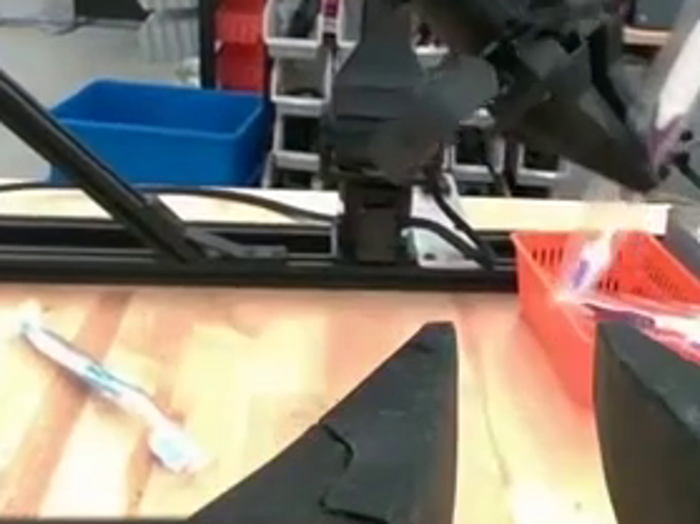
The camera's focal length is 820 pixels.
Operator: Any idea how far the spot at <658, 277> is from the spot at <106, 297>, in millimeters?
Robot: 399
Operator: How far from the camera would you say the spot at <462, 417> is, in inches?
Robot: 19.3
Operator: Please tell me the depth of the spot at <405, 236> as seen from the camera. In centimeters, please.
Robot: 64.9
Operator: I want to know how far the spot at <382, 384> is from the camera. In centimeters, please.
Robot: 8.4
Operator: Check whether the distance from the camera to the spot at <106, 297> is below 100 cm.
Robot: yes
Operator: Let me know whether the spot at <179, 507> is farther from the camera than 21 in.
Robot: no
